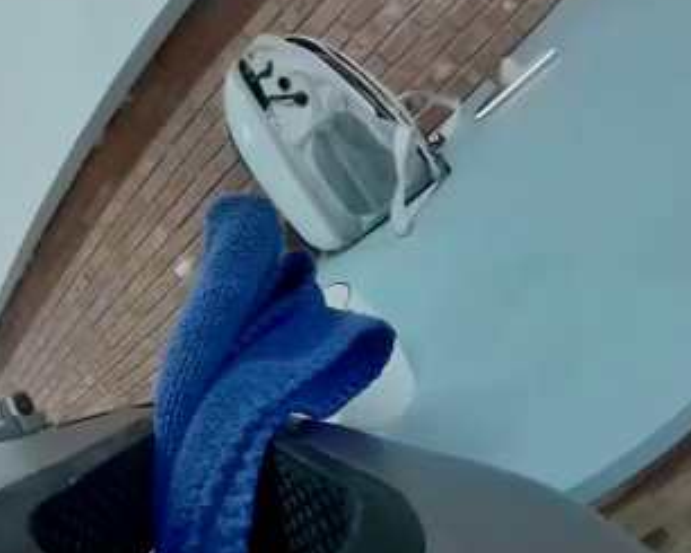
Q1. the camera and point column 387, row 21 less than 100 cm apart? (Y/N)
A1. Y

Q2. the camera and point column 414, row 317 less than 70 cm apart? (Y/N)
A2. Y

Q3. the camera and point column 105, row 104 less than 30 cm apart? (Y/N)
A3. N

